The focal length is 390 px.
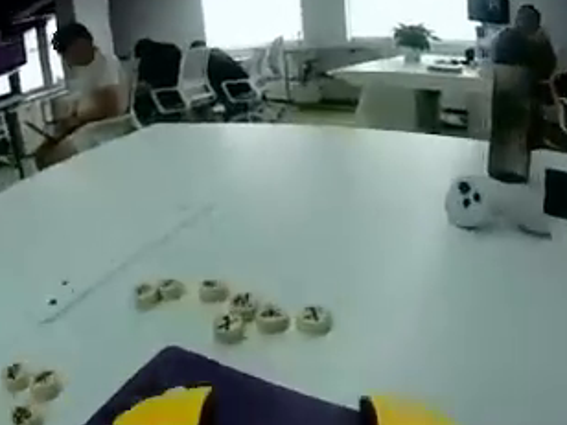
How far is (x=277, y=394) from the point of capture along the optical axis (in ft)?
0.799

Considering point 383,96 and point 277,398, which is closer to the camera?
point 277,398

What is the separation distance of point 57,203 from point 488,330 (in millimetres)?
681

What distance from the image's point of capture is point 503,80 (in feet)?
1.584

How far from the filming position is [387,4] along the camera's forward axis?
13.252 feet

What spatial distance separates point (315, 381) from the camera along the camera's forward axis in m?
0.252

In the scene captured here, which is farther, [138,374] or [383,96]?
[383,96]

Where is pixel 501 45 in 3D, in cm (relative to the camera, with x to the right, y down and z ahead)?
(31.9, -24.6, 46.5)

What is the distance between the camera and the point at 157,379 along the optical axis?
0.852ft

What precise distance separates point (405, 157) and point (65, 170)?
75.2 cm

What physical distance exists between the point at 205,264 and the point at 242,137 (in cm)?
53.6

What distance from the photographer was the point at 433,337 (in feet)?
0.911

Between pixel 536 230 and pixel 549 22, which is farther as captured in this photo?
pixel 549 22

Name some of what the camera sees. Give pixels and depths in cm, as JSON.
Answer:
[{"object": "white table", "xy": [267, 208], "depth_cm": 51.6}, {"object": "dark bottle", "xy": [510, 126], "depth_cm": 49.8}]

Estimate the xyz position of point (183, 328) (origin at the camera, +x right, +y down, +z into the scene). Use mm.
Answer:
(-86, 99, 314)

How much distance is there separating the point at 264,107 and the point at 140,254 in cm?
407.8

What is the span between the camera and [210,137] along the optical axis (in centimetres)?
91.2

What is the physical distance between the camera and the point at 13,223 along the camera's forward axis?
1.833 ft
